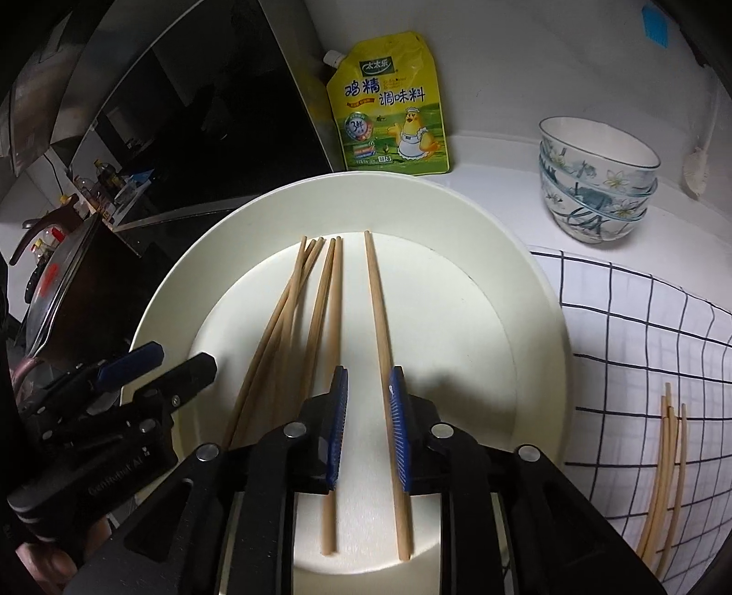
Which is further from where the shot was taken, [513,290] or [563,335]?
[513,290]

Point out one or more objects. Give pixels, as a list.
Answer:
- checked cloth [642,338]

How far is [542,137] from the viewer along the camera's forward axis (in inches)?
6.77

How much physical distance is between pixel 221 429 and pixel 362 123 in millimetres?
329

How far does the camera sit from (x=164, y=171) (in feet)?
1.182

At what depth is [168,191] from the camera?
405 mm

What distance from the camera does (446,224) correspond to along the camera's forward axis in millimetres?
180

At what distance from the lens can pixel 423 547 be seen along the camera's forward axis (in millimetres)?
108

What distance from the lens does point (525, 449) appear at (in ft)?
0.207

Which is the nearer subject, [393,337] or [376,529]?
[376,529]

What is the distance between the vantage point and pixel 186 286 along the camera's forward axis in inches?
8.36

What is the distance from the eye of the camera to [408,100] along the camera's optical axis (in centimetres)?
24.8

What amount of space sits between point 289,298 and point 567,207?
24.1 centimetres

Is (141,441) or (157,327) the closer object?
(141,441)

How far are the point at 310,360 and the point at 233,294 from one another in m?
0.111

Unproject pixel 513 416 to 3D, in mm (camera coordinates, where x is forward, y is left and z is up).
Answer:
(136, -85, -68)

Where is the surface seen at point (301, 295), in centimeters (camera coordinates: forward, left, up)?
(22.0, 5.1, 0.1)

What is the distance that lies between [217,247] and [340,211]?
0.113m
